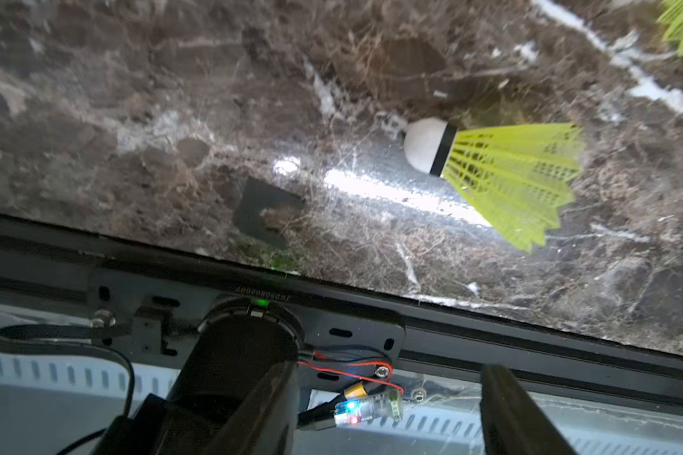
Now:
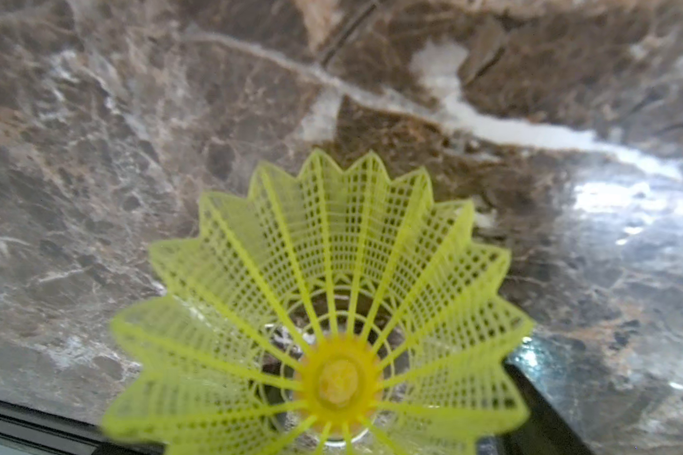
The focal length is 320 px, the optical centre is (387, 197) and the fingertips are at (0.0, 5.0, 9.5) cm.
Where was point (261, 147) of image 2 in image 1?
out of view
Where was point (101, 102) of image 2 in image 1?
out of view
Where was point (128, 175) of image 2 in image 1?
out of view
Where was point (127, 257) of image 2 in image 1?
[297, 38]
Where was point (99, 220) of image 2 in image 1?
[292, 1]
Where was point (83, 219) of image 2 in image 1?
out of view
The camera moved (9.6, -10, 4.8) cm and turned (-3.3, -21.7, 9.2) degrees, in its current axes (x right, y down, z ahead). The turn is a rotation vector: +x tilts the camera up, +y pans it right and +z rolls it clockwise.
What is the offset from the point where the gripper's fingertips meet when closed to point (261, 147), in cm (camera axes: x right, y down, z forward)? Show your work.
Match in image 1: out of view, so can't triangulate
Depth ≈ 8.2 cm
Right of the camera = (x − centre x) × depth ÷ focal length = (261 − 387) × 8.2 ÷ 320 = -3.2 cm
Down from the camera = (y − centre y) × depth ÷ focal length = (147 − 197) × 8.2 ÷ 320 = -1.3 cm
Offset = (right, down, depth) − fingertips = (-3.2, -1.3, 8.2) − (0.0, 5.0, 9.5) = (-3.2, -6.3, -1.3) cm
Between the fingers? no
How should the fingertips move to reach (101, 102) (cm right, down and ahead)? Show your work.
Match in image 1: out of view, so can't triangulate
Depth ≈ 8.6 cm
Right of the camera ≈ -7.7 cm
Down from the camera ≈ -2.4 cm
Offset = (right, down, depth) − fingertips = (-7.7, -2.4, 8.6) − (0.0, 5.0, 9.5) = (-7.7, -7.4, -0.9) cm
Between the fingers? no
